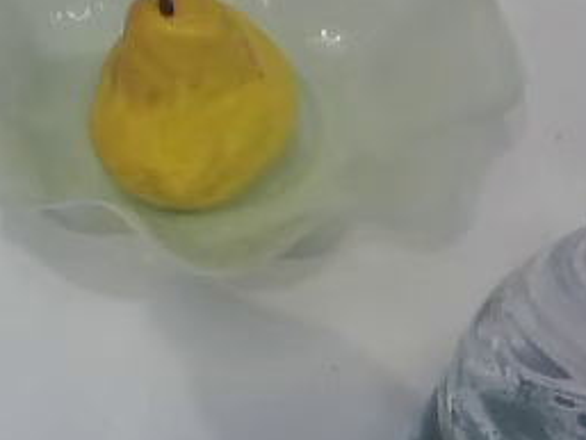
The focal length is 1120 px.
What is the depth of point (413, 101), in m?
0.430
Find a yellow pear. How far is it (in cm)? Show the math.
Position in the image: (192, 101)
Opposite edges: (147, 204), (242, 14)
Size in the image = sqrt((242 - 147)^2 + (204 - 14)^2) = 212 px
True size: about 7.1 cm
Distance from the camera = focal length * true size / size in the image = 1120 * 7.1 / 212 = 37.5 cm
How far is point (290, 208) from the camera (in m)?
0.416
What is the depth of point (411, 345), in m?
0.395
